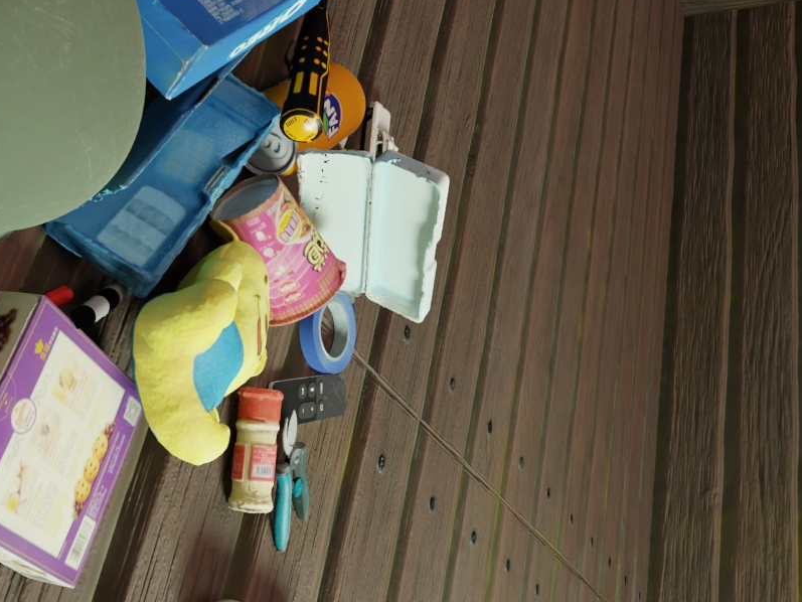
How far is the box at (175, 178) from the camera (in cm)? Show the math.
Edge pixels: (237, 60), (70, 253)
Physical size across the view ≈ 19.0 cm
Apparent size = sqrt((237 - 70)^2 + (253 - 60)^2) = 255 px
Focal length ≈ 920 px
Depth = focal length * physical size / apparent size = 920 * 19.0 / 255 = 68.5 cm
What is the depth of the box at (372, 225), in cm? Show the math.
Edge pixels: (394, 151), (395, 313)
Physical size across the view ≈ 15.1 cm
Apparent size = sqrt((395 - 394)^2 + (313 - 151)^2) = 162 px
Depth = focal length * physical size / apparent size = 920 * 15.1 / 162 = 85.8 cm
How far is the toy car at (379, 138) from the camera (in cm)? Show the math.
Edge pixels: (376, 101), (375, 175)
Physical size across the view ≈ 8.5 cm
Apparent size = sqrt((376 - 375)^2 + (175 - 101)^2) = 74 px
Depth = focal length * physical size / apparent size = 920 * 8.5 / 74 = 105.7 cm
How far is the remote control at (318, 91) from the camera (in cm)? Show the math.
Edge pixels: (319, 33), (309, 146)
Physical size across the view ≈ 12.0 cm
Apparent size = sqrt((319 - 309)^2 + (146 - 33)^2) = 113 px
Depth = focal length * physical size / apparent size = 920 * 12.0 / 113 = 97.7 cm
